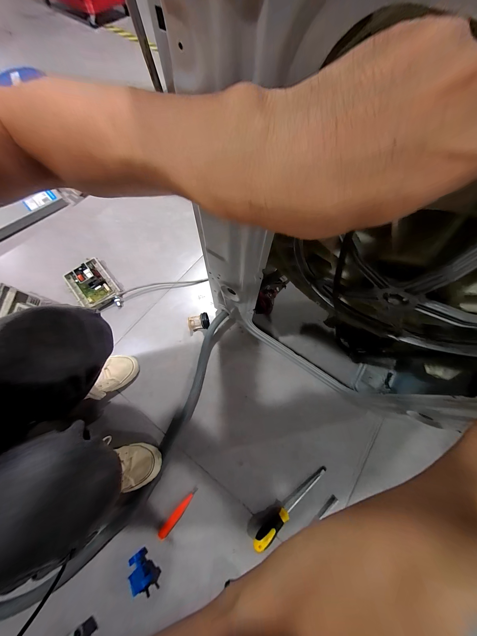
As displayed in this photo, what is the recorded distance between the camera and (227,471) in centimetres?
54.4

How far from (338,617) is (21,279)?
1078 millimetres

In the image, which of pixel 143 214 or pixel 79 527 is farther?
pixel 143 214

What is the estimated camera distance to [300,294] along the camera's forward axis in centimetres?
72.6

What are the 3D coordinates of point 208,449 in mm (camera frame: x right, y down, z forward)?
(-82, 364, 557)

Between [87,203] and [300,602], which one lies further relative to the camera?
[87,203]

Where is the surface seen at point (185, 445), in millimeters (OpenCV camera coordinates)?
(-145, 347, 551)

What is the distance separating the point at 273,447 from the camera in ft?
1.831

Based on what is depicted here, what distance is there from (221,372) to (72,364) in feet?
1.352

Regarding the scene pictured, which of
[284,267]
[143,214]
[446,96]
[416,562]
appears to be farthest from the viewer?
[143,214]

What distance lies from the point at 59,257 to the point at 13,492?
2.743 feet

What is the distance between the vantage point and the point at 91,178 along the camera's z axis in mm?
162

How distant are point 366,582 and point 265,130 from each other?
251 mm

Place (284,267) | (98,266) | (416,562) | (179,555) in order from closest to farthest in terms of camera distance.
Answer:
(416,562), (284,267), (179,555), (98,266)

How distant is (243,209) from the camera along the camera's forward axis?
0.105m

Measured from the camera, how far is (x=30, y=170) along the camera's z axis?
176 millimetres

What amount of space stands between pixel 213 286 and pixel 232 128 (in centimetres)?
44.9

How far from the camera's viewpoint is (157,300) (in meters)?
0.713

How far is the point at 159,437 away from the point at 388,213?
67.6 centimetres

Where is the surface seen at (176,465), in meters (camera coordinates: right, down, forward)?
(-0.165, 0.389, 0.533)

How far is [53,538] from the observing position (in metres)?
0.191

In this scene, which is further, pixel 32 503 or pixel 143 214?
pixel 143 214

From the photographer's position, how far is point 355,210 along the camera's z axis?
98 mm
